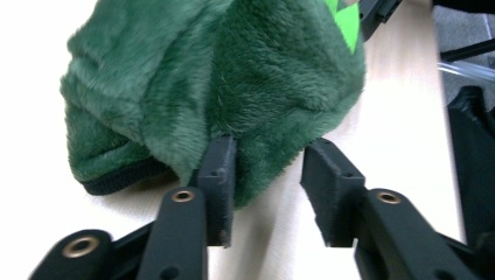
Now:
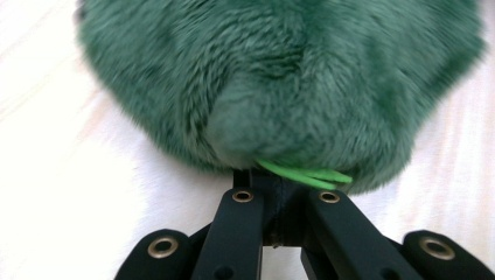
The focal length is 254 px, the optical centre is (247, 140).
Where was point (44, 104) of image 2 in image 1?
[10, 142]
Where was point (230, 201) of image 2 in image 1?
on the gripper
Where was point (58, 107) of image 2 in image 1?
[24, 144]
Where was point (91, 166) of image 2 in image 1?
[54, 193]
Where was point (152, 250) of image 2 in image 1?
on the gripper
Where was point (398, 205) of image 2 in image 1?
hidden
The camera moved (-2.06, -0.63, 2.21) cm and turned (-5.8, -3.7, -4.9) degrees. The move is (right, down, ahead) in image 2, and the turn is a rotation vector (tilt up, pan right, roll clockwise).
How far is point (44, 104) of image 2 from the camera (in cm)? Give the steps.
Match in image 1: (10, 142)
Lens distortion: small
With the camera's turn undone = (10, 142) rotated by (5.8, 3.7, 4.9) degrees = (39, 98)
Shift in y = 98 - 104 = -6 px, too small to triangulate
Depth by eye ~ 12.5 cm
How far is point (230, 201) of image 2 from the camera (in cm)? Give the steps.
Match in image 1: it moves with the camera, so can't triangulate
Depth by eye ~ 7.0 cm
